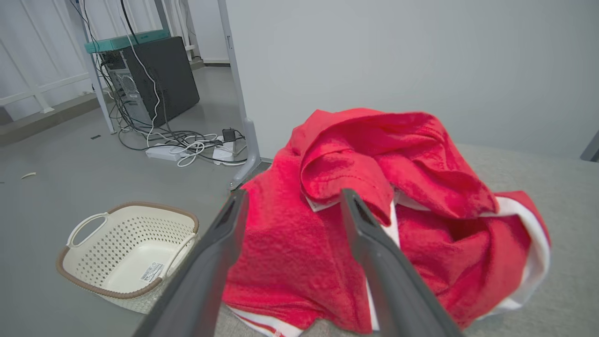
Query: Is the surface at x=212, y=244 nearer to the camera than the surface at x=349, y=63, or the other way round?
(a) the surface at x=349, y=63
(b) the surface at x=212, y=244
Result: (b) the surface at x=212, y=244
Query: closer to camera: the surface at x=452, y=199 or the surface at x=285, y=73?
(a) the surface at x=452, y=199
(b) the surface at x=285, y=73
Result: (a) the surface at x=452, y=199
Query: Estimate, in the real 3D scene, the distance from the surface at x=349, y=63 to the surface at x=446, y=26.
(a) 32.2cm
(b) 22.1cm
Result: (b) 22.1cm
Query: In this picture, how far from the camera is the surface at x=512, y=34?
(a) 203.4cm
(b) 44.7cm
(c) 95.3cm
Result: (b) 44.7cm
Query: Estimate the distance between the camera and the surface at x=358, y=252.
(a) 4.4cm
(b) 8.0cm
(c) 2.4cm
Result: (b) 8.0cm
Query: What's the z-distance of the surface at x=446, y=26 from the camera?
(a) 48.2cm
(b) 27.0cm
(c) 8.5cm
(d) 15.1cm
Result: (a) 48.2cm
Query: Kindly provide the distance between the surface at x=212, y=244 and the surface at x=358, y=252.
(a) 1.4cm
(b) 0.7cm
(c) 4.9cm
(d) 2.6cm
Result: (c) 4.9cm
